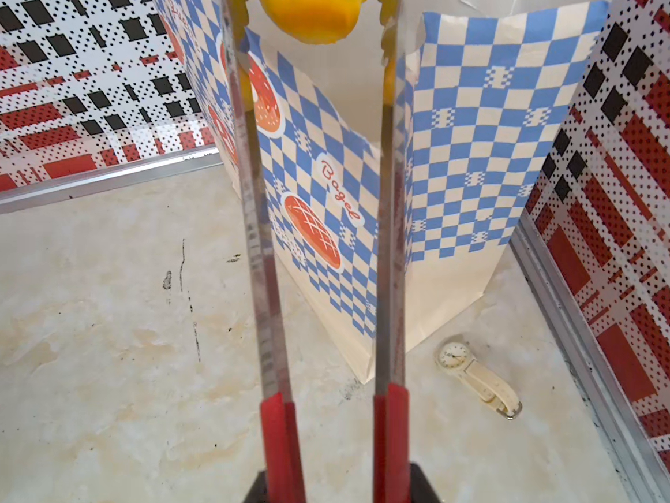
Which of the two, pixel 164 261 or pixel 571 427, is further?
pixel 164 261

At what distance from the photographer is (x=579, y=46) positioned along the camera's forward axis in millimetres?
173

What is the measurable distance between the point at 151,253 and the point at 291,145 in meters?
0.311

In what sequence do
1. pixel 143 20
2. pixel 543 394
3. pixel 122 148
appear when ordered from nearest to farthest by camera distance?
pixel 543 394
pixel 143 20
pixel 122 148

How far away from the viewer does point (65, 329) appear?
413 mm

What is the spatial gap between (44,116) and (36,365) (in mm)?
287

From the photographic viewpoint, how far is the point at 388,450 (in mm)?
72

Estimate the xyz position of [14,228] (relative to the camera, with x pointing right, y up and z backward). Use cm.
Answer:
(-39.8, 2.5, -48.8)

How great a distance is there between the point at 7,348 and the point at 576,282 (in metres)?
0.615

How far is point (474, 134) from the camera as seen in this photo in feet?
0.653

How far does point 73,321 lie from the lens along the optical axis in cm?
41.7

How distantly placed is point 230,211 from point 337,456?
0.939 ft

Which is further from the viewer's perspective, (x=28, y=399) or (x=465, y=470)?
(x=28, y=399)

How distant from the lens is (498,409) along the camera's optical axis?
33.0 centimetres

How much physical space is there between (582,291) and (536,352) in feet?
0.356

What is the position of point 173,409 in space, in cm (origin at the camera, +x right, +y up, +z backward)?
(-15.3, -14.1, -36.1)

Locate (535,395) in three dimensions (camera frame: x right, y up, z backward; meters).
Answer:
(0.179, -0.121, -0.338)

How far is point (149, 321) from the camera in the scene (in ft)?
1.344

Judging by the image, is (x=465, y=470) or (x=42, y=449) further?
(x=42, y=449)

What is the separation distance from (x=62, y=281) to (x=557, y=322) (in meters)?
0.541

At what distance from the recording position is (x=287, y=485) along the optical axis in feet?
0.233

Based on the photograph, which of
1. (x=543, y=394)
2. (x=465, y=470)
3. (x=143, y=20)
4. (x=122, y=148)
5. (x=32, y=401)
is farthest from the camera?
(x=122, y=148)

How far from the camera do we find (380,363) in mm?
81
